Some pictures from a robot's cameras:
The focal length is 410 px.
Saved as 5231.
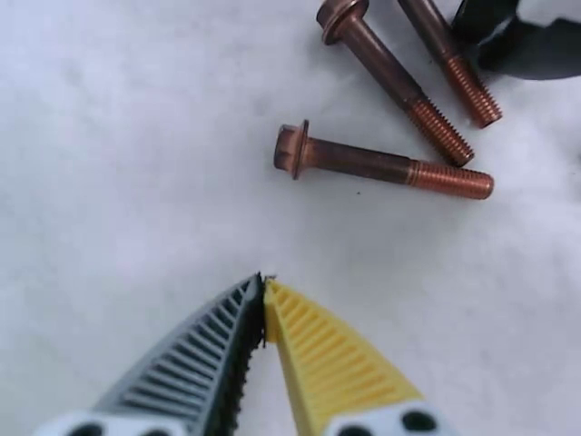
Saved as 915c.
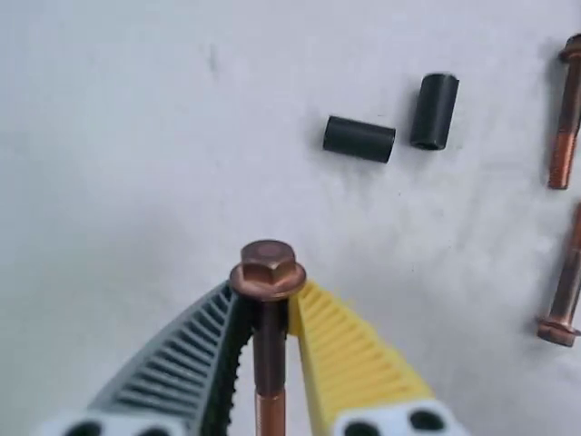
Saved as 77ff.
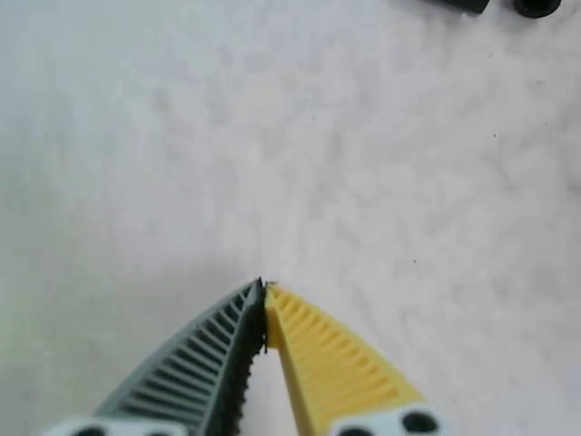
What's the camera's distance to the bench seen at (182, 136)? 17.2 cm
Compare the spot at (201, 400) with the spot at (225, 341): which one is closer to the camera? the spot at (201, 400)
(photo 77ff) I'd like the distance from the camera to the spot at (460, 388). 14.3 cm
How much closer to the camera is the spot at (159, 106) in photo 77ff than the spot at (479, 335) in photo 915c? 3.2 cm
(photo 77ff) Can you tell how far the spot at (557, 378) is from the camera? 14.2 cm
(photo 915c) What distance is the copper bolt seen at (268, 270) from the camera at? 11.0 cm
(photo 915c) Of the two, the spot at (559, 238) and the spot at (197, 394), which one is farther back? the spot at (559, 238)
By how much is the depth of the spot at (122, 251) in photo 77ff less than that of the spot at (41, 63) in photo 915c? 8.1 cm
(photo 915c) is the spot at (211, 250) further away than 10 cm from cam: yes
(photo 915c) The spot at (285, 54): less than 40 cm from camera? yes
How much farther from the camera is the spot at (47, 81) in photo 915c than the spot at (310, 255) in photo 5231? 9.4 cm
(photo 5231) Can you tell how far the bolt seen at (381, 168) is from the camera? 13.9 cm
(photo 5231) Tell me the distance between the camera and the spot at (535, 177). 14.6 cm
